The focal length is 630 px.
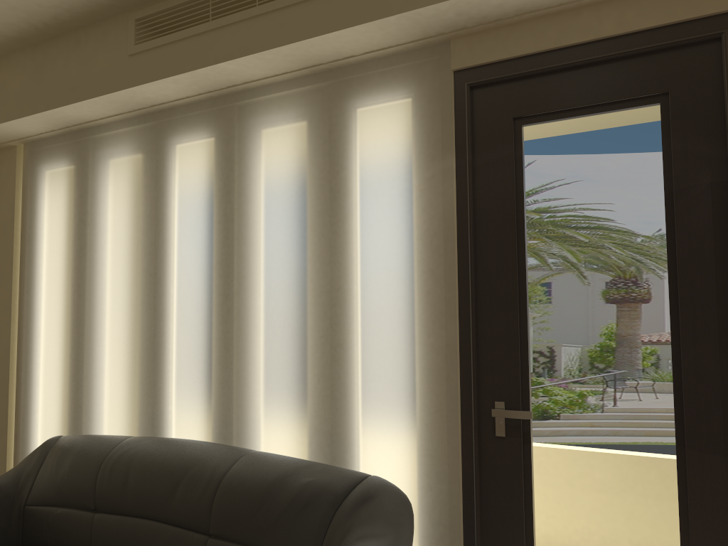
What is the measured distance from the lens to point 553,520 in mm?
2316

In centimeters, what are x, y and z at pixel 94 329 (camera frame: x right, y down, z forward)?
(-151, 32, 352)

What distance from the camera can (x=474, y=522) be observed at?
2.40 m

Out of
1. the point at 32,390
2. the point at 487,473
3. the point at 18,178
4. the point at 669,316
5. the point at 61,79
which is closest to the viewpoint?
the point at 669,316

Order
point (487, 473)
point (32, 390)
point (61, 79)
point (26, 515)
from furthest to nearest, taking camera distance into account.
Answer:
point (32, 390) → point (61, 79) → point (26, 515) → point (487, 473)

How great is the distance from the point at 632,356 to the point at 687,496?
48cm

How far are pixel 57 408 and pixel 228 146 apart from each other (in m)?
1.86

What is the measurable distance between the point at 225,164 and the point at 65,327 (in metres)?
1.45

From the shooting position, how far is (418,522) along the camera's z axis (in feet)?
8.20

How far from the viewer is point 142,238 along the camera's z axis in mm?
3375

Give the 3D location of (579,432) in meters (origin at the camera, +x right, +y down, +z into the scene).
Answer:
(0.78, 0.58, 2.29)

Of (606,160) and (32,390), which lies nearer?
(606,160)

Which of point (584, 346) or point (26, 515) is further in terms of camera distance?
point (26, 515)

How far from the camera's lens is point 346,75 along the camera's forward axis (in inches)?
110

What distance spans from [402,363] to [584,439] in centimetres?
74

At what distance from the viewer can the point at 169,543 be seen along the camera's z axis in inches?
100

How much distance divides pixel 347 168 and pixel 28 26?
1.93 m

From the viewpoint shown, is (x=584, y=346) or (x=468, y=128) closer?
(x=584, y=346)

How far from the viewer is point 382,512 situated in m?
2.25

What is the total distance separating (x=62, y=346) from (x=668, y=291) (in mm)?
3185

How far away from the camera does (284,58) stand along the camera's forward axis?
2749mm

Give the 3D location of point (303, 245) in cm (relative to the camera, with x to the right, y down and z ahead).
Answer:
(-28, -12, 286)

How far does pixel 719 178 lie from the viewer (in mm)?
2090
